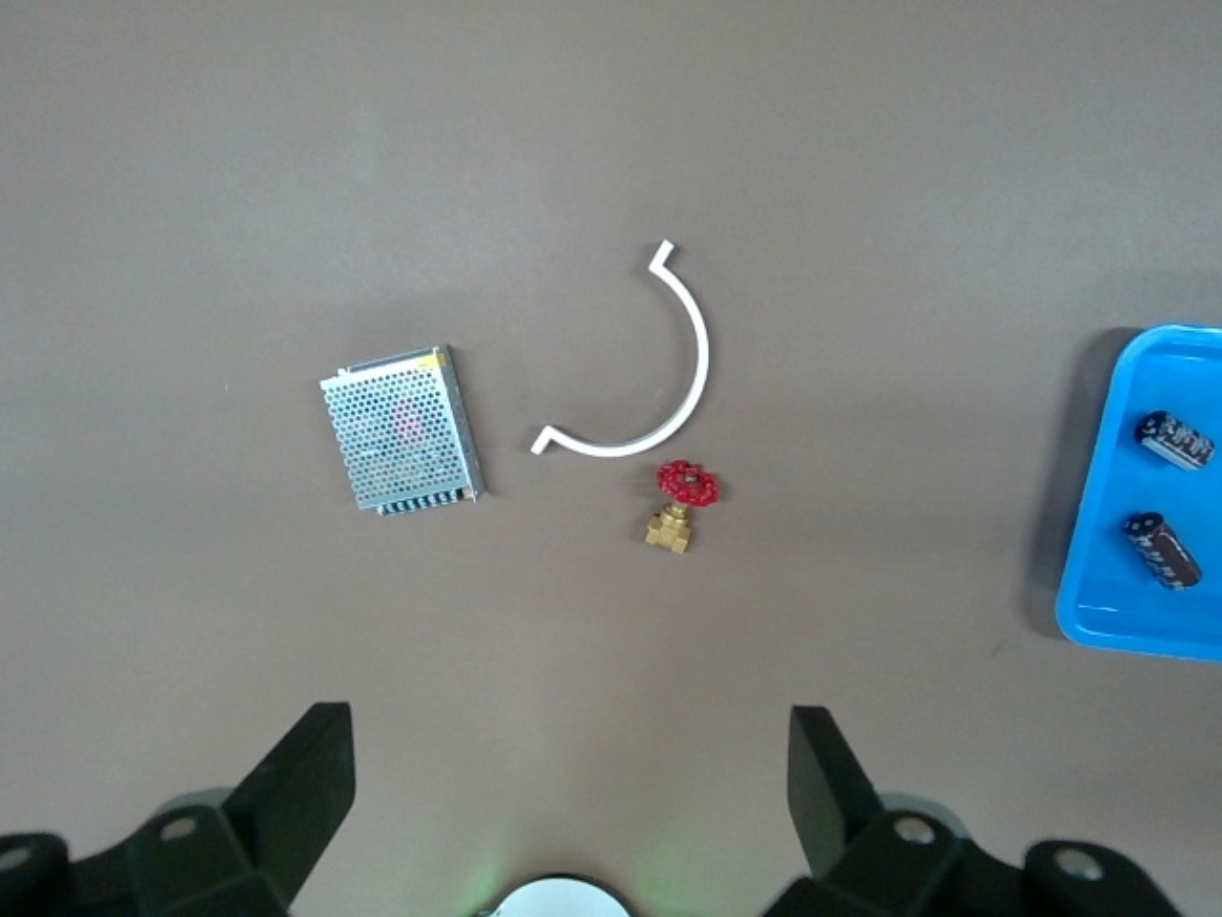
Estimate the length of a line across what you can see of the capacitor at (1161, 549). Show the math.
Actual size ≈ 7.0 cm
Opposite edges: (1136, 514), (1188, 587)
Apparent size = √((1188 - 1136)² + (587 - 514)²) = 90 px
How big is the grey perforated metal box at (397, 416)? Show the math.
Actual size ≈ 12.5 cm
Opposite edges: (383, 360), (420, 508)
Apparent size = √((420 - 383)² + (508 - 360)²) = 153 px
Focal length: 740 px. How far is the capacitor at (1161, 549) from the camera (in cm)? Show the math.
Depth = focal length · actual size / apparent size = 740 · 7.0 / 90 = 57.6 cm
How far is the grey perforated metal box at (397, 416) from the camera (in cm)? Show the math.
Depth = focal length · actual size / apparent size = 740 · 12.5 / 153 = 60.5 cm
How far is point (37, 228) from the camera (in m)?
0.609
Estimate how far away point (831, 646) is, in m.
0.652
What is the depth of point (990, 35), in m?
0.539
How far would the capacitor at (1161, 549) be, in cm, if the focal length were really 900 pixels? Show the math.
Depth = focal length · actual size / apparent size = 900 · 7.0 / 90 = 70.0 cm
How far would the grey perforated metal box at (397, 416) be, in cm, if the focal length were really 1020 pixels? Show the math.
Depth = focal length · actual size / apparent size = 1020 · 12.5 / 153 = 83.3 cm
